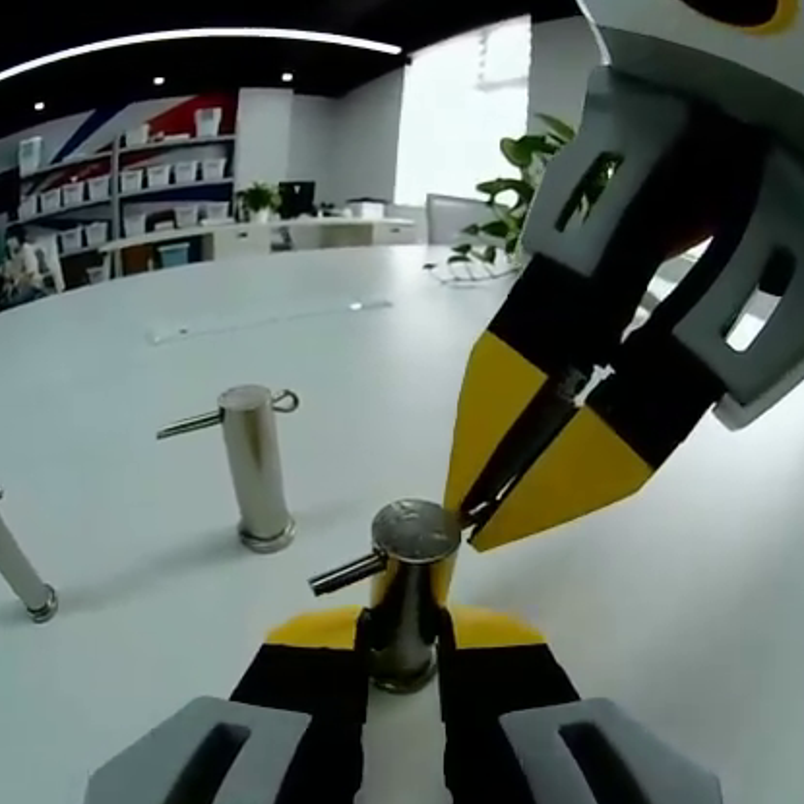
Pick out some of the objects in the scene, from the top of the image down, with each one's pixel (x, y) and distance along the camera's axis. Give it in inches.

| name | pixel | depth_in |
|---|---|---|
| white storage bin | [208, 121] | 142.1 |
| white storage bin | [157, 175] | 141.7 |
| white storage bin | [97, 186] | 129.5 |
| black computer monitor | [297, 198] | 127.1 |
| green potted plant | [258, 200] | 109.4 |
| green potted plant | [496, 202] | 25.0 |
| white storage bin | [185, 216] | 159.2 |
| white storage bin | [70, 241] | 133.8 |

